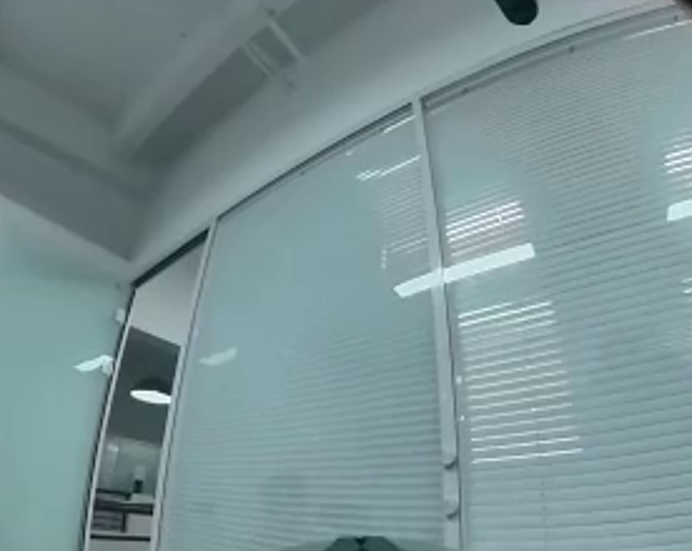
I want to know how far the spot at pixel <322, 512> is from the camera.
Answer:
77.9 centimetres
I want to know how far the spot at pixel <309, 289> is from the camera.
Answer:
118.8 centimetres
I want to know how far the spot at pixel <36, 406> is from the camera.
Answer:
161.5 centimetres
I want to know how far the spot at pixel <194, 547> is from the camera.
Answer:
95.4 centimetres
I want to know how far the spot at pixel <688, 356> is from the camera.
Answer:
52.4 centimetres
I want to know how far the spot at pixel <500, 36> is from the camera.
Answer:
126.6 centimetres
Does the spot at pixel <367, 427> sit beyond the 40 centimetres mark from the camera? (yes/no)
Answer:
yes
